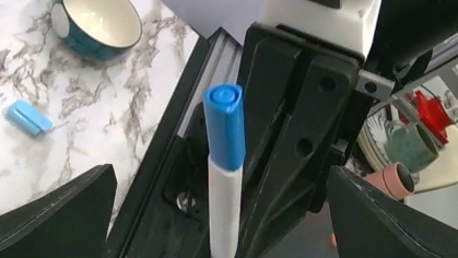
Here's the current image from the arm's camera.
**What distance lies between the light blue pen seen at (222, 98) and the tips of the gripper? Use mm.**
32 millimeters

